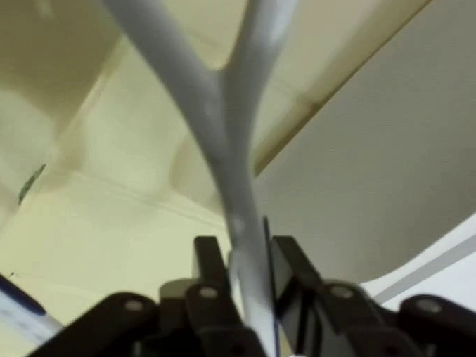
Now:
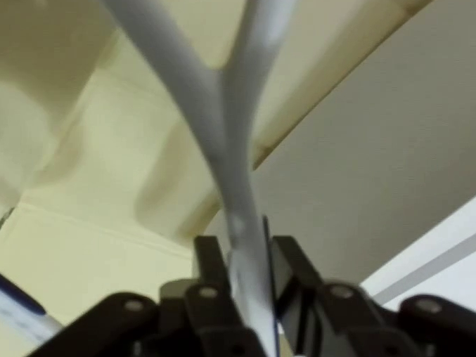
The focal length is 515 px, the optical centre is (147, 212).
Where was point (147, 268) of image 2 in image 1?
[180, 238]
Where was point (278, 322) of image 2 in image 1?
moved
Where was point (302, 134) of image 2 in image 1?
[358, 87]
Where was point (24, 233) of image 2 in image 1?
[51, 198]
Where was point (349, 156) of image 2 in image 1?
[416, 106]
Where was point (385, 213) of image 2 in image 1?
[466, 164]
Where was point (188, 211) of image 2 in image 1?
hidden
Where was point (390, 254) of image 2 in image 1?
[475, 207]
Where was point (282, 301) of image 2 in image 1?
on the gripper
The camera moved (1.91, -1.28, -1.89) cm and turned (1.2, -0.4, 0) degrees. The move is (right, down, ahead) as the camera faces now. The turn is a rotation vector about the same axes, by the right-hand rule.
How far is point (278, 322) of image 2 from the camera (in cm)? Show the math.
In image 1: it moved, so can't triangulate
Depth by eye ≈ 15.3 cm
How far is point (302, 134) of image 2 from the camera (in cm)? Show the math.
In image 1: (358, 87)
Lens distortion: small
With the camera's turn undone = (358, 87) rotated by (-1.2, 0.4, 0) degrees = (361, 98)
Shift in x = 361 - 302 = 59 px
Pixels from centre = 361 - 147 = 214 px
Depth = (focal length × move right - pixels from centre × move ahead) / shift = (515 × 1.91 - 214 × (-1.89)) / 59 = (983.65 - (-404.46)) / 59 = 1388.11 / 59 = 23.5 cm
